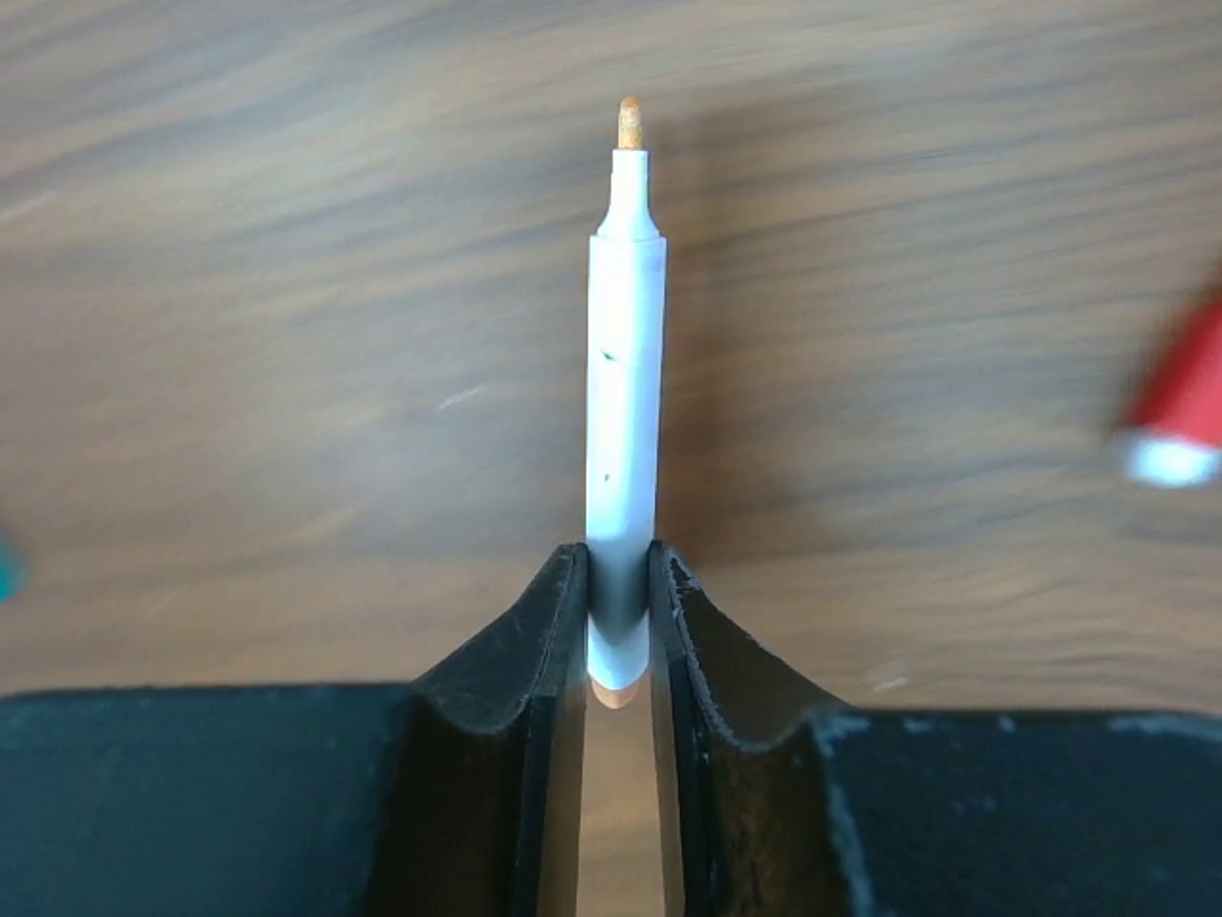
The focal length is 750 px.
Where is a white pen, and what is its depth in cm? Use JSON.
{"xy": [625, 247], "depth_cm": 11.8}
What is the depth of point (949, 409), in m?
0.152
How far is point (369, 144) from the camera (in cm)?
15.0
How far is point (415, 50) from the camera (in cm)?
14.2
